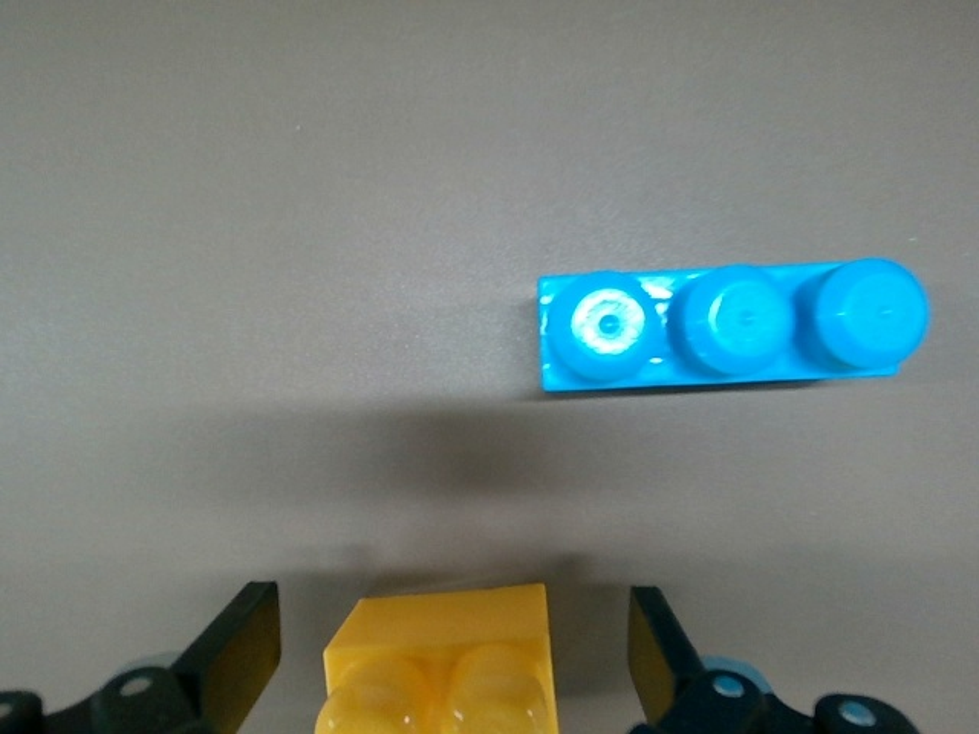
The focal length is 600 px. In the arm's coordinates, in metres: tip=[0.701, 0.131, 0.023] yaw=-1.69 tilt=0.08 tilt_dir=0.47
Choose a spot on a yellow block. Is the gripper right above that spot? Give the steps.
Yellow block: pixel (442, 662)
Where the gripper would land: (469, 553)
Gap right in the picture ≈ -0.006 m
Gap up in the picture ≈ -0.022 m
Picture right, in the arm's axes = (cos(yaw), sin(yaw)) = (cos(-1.69), sin(-1.69)) = (-0.119, -0.993)
Picture up, in the arm's axes = (-sin(yaw), cos(yaw)) = (0.993, -0.119)
Move = gap right × picture right + gap up × picture up = -0.006 × (-0.119, -0.993) + (-0.022) × (0.993, -0.119) = (-0.021, 0.009) m
Goal = tip + move = (0.701, 0.131) + (-0.021, 0.009) = (0.680, 0.140) m
Distance to move = √((-0.021)² + 0.009²) = 0.023 m
Lined up (within 0.02 m)? 0.023 ≥ 0.02, so no
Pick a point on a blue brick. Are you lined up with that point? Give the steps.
Blue brick: pixel (731, 326)
Where the gripper would land: (469, 553)
Gap right in the picture ≈ 0.070 m
Gap up in the picture ≈ 0.073 m
Picture right, in the arm's axes = (cos(yaw), sin(yaw)) = (cos(-1.69), sin(-1.69)) = (-0.119, -0.993)
Picture up, in the arm's axes = (-sin(yaw), cos(yaw)) = (0.993, -0.119)
Move = gap right × picture right + gap up × picture up = 0.070 × (-0.119, -0.993) + 0.073 × (0.993, -0.119) = (0.064, -0.078) m
Goal = tip + move = (0.701, 0.131) + (0.064, -0.078) = (0.765, 0.053) m
Distance to move = √(0.064² + (-0.078)²) = 0.101 m
Lined up (within 0.02 m)? 0.101 ≥ 0.02, so no
